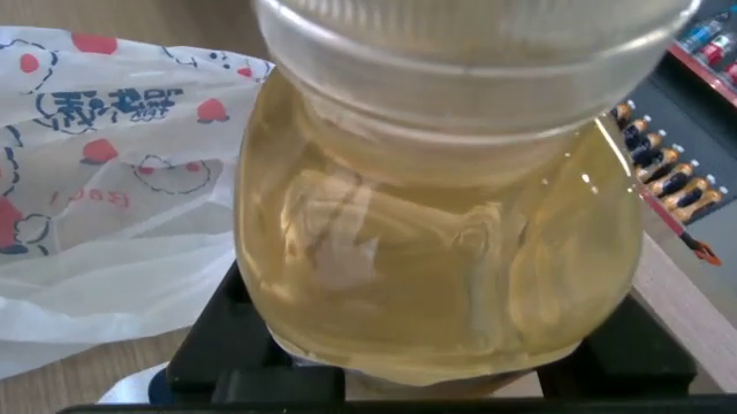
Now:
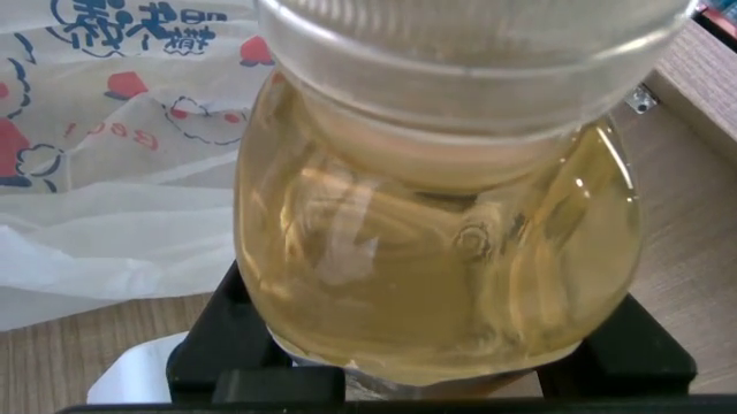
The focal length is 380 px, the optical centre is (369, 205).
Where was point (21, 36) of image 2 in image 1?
[11, 127]
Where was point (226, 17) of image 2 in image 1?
[183, 92]
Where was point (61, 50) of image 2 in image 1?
[44, 132]
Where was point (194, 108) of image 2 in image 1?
[159, 164]
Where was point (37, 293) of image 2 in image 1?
[46, 343]
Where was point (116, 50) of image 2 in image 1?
[90, 126]
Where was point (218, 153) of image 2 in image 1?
[182, 202]
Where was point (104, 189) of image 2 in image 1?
[87, 247]
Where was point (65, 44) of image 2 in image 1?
[47, 128]
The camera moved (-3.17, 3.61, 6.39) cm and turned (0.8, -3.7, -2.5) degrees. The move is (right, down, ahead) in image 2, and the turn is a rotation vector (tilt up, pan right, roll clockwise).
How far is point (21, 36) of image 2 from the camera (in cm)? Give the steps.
Same point in image 1: (11, 127)
Lens distortion: small
Corrected for the turn = (11, 127) rotated by (-0.8, 3.7, 2.5) degrees = (59, 123)
Shift in y = 123 - 36 = 87 px
Pixels from centre = 123 - 205 = -82 px
Depth = (focal length * move down - pixels from centre * move ahead) / shift = (380 * 3.61 - (-82) * 6.39) / 87 = (1371.8 - (-523.98)) / 87 = 1895.78 / 87 = 21.8 cm
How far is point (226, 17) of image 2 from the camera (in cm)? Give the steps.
Same point in image 1: (183, 92)
Lens distortion: small
Corrected for the turn = (183, 92) rotated by (-0.8, 3.7, 2.5) degrees = (218, 94)
Shift in y = 94 - 17 = 77 px
Pixels from centre = 94 - 205 = -111 px
Depth = (focal length * move down - pixels from centre * move ahead) / shift = (380 * 3.61 - (-111) * 6.39) / 77 = (1371.8 - (-709.29)) / 77 = 2081.09 / 77 = 27.0 cm
